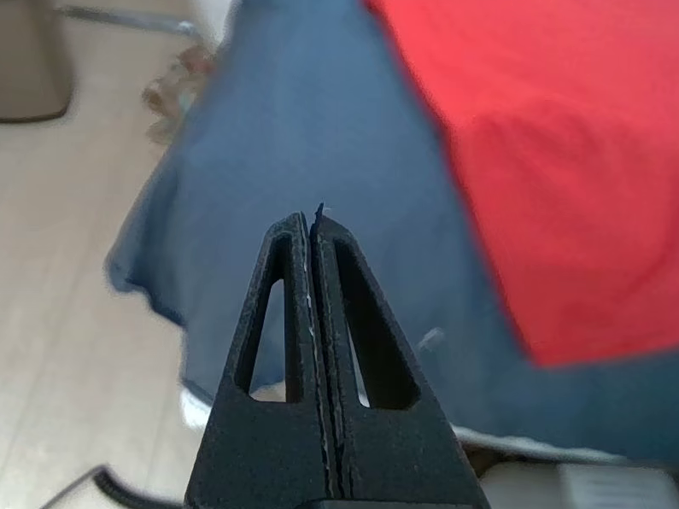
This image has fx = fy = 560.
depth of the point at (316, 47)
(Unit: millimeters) 347 mm from the camera.
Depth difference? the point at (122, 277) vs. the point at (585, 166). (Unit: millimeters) Around 64 mm, I think.
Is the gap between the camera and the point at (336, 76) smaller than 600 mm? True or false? True
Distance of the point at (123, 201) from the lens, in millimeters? Roughly 942 mm from the viewpoint.
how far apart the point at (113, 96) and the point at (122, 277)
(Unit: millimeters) About 809 mm apart.
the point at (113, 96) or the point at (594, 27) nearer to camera The point at (594, 27), I think.
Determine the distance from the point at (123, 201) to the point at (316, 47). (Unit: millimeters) approx 701 mm
